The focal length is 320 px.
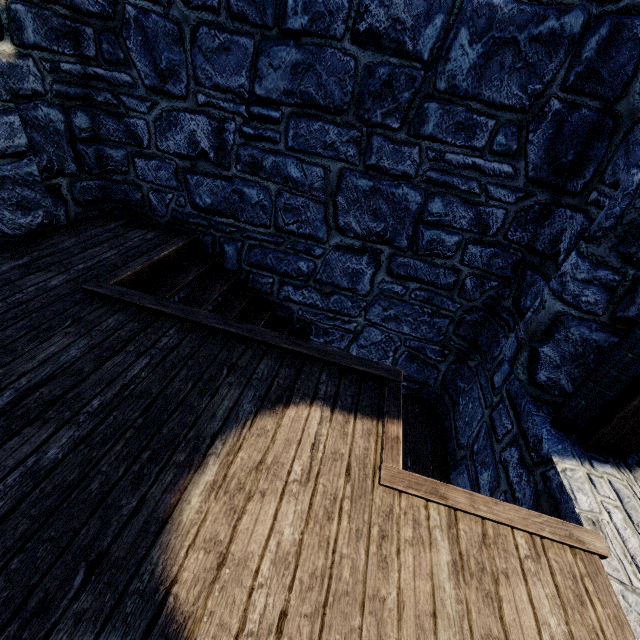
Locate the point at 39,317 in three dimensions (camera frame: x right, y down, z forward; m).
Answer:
(-2.50, -0.02, 2.86)

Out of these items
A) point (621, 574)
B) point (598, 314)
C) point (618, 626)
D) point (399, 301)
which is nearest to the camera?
point (618, 626)

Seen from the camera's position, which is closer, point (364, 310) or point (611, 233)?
point (611, 233)

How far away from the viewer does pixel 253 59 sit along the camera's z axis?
11.8 feet

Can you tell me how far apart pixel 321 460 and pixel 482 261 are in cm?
336

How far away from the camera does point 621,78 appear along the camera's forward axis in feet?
9.75

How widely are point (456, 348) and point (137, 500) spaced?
440cm

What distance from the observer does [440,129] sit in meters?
3.55

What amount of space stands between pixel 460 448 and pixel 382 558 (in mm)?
3025

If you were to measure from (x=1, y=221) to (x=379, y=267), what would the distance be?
446 centimetres

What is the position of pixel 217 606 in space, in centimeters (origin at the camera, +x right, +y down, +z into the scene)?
(-49, 136, 152)

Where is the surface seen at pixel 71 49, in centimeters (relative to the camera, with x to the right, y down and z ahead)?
(-290, -316, 374)

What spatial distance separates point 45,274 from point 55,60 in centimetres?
252

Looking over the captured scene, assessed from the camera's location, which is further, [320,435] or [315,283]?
[315,283]

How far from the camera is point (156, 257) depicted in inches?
158

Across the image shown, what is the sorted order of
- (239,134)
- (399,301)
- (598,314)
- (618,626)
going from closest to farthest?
(618,626) → (598,314) → (239,134) → (399,301)

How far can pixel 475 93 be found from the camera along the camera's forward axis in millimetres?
3328

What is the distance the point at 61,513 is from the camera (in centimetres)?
170

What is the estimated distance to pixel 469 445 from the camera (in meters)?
4.15

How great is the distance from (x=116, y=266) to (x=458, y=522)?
13.7ft

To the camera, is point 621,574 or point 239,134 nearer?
point 621,574

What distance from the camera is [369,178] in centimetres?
396
